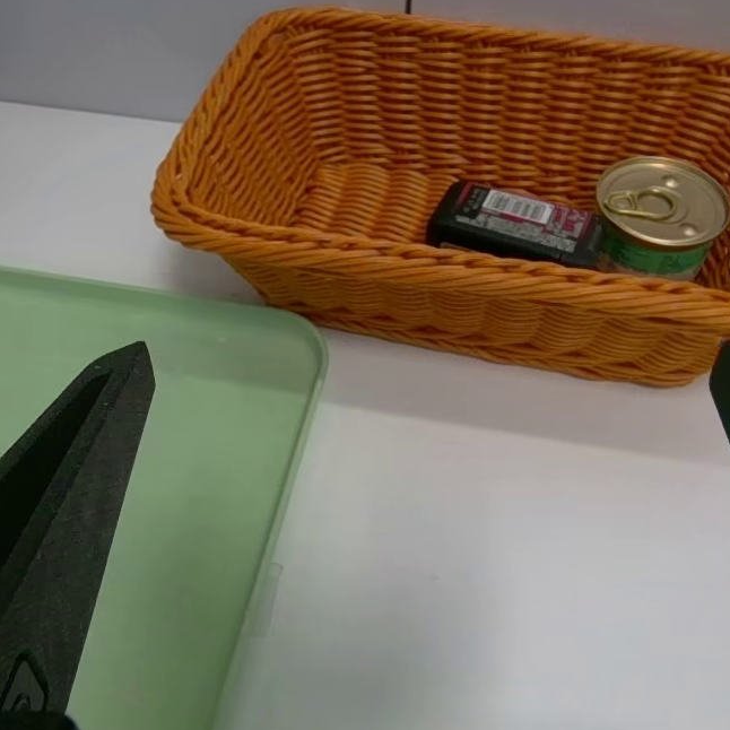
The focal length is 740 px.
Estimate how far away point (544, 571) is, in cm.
30.2
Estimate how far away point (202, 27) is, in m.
0.435
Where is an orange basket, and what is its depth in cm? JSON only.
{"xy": [363, 107], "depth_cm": 42.8}
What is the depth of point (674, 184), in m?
0.375
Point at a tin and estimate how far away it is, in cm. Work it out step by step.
Position in the image: (663, 203)
Edges: (599, 209), (727, 225)
Size in the image = sqrt((727 - 599)**2 + (225 - 209)**2) = 129 px
Real size ~ 6.2 cm
Distance = focal length * real size / size in the image = 740 * 6.2 / 129 = 35.6 cm
